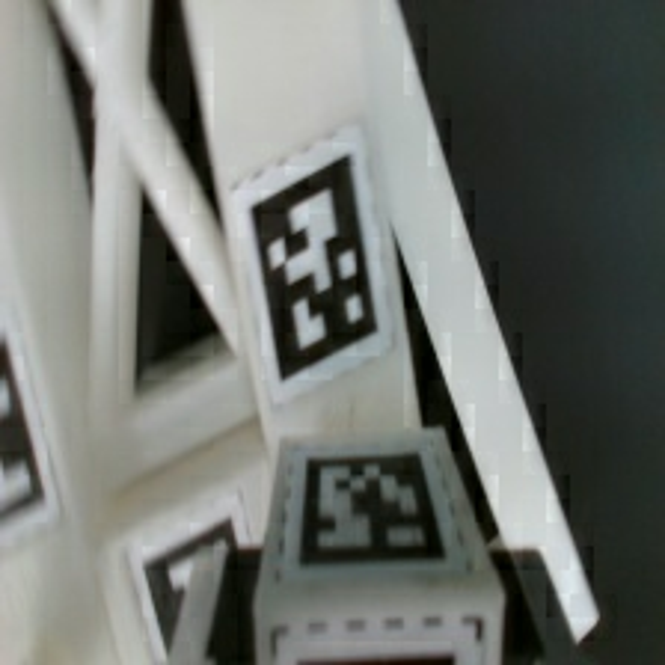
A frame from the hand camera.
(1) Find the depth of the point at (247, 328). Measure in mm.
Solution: Its depth is about 88 millimetres.
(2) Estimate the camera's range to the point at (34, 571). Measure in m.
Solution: Approximately 0.099 metres.
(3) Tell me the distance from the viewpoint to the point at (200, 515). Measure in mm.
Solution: Approximately 97 millimetres.
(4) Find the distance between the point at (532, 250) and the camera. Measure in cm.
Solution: The camera is 17.8 centimetres from the point at (532, 250).
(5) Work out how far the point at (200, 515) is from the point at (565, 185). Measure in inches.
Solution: My estimate is 5.7 inches.
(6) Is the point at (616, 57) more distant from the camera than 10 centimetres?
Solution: yep
